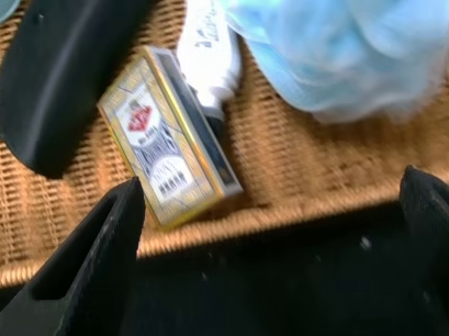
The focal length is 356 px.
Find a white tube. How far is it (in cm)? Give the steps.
Location: (206, 44)
Endpoints: (178, 60), (240, 60)
Apparent size = 240 - 178 = 62 px
Real size ~ 3.8 cm
Distance = focal length * real size / apparent size = 356 * 3.8 / 62 = 21.8 cm
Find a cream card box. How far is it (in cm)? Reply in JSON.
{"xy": [168, 137], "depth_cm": 20.7}
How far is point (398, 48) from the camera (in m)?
0.156
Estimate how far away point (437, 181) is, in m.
0.106
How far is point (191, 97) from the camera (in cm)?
21.2
